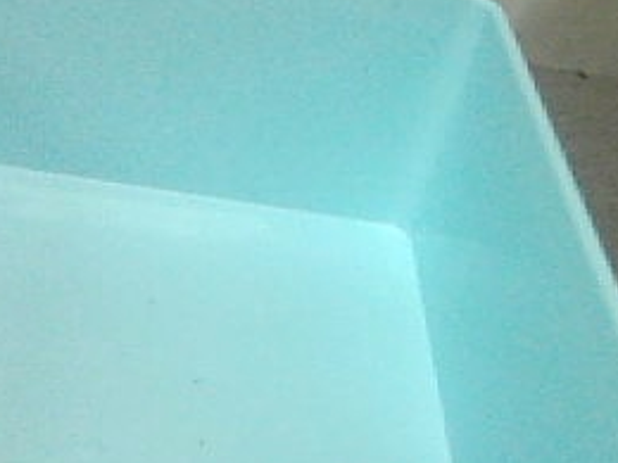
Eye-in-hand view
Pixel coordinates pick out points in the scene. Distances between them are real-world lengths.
Question: If I drew a straight line from pixel column 150, row 240 to pixel column 405, row 269, how long would it be?
Answer: About 9.8 centimeters.

Question: Give me the range from the camera to pixel column 405, row 269.
Answer: About 45.6 centimeters.

Question: Say which is nearer to the lens: pixel column 566, row 300 or pixel column 298, row 124.
Answer: Pixel column 566, row 300.

Question: What's the distance to pixel column 74, row 248 from the camera position?
Answer: About 43.0 centimeters.

Question: Which is farther from the spot the photo was taken from, pixel column 493, row 321 or pixel column 298, row 148?
Answer: Pixel column 298, row 148.

Question: Give the depth of pixel column 150, row 240 relative to the camera.
Answer: About 44.1 centimeters.

Question: Give me the direct distance from pixel column 298, row 124 to pixel column 298, row 148.
Answer: About 1.0 centimeters.

